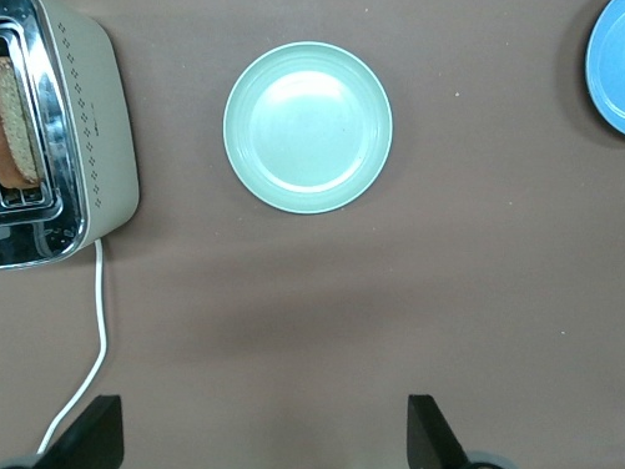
Relative to the camera, the point at (537, 91) sits at a depth of 59.5cm.
Judging by eye, the point at (62, 352) is 63.3cm from the camera.
The z-distance from the camera to the point at (543, 186) is 62.1cm.
The estimated depth of the point at (403, 440) from the camera is 69.0cm.
Seen from the camera, the point at (470, 450) lies at a depth of 69.9cm.
The depth at the point at (332, 359) is 65.6cm.
The camera sees the point at (518, 344) at a depth of 66.7cm.
